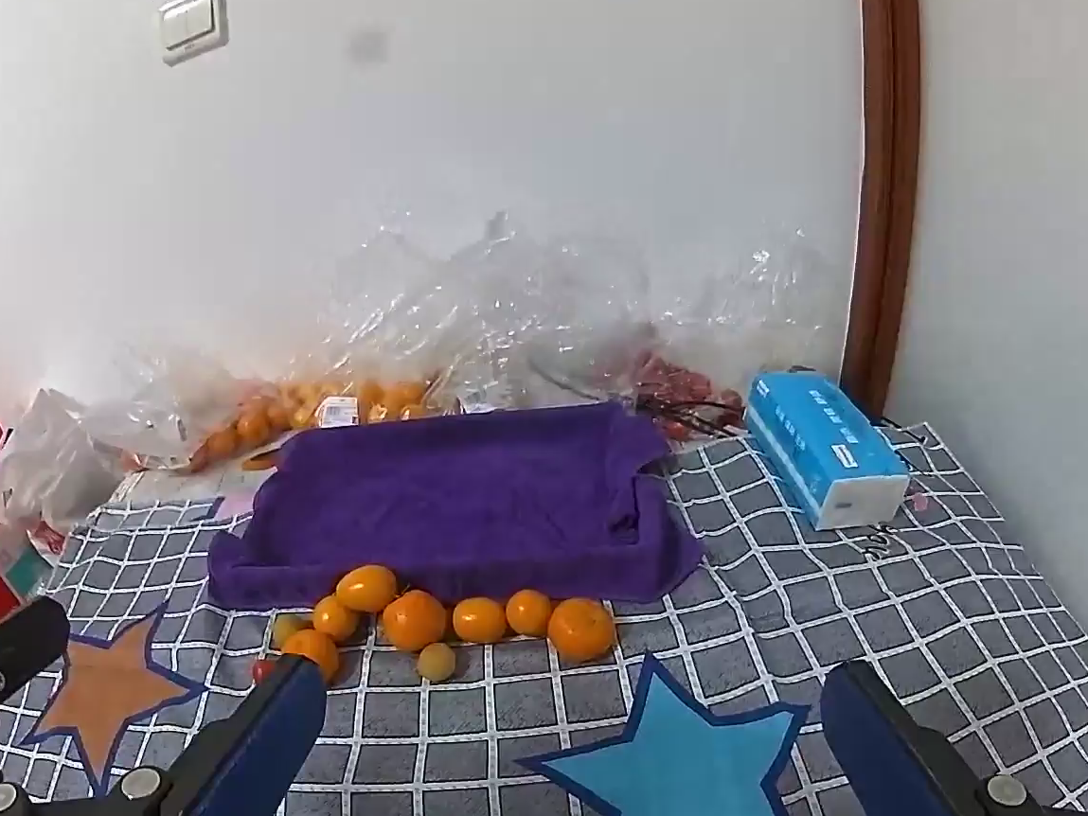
(1) If a bug swapped left and right in a detector, which object would it wrongly call the left one, the large orange at 580,629 or the blue tissue pack?
Solution: the blue tissue pack
(2) Which way could the large orange at 580,629 slide in the image and risk hitting the blue tissue pack, left or right?
Solution: right
